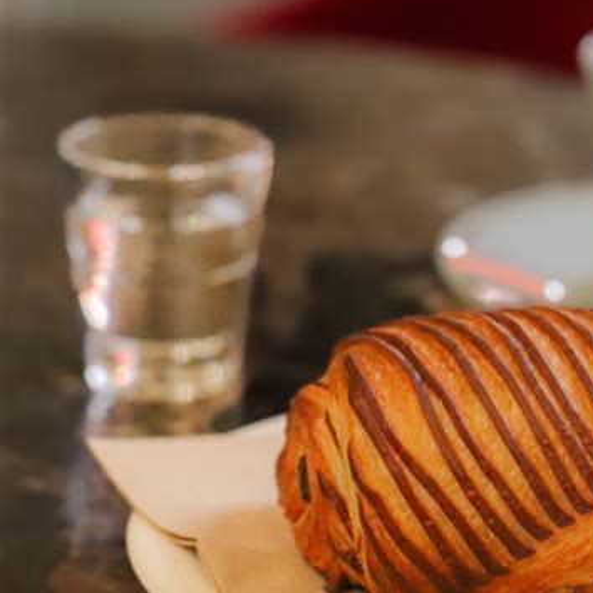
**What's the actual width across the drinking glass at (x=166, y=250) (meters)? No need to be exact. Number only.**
0.05

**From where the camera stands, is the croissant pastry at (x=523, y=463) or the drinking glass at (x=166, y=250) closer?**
croissant pastry

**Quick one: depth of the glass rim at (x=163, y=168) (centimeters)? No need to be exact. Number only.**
88

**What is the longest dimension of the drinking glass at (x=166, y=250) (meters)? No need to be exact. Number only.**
0.08

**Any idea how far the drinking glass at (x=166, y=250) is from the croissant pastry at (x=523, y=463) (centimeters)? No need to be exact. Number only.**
24

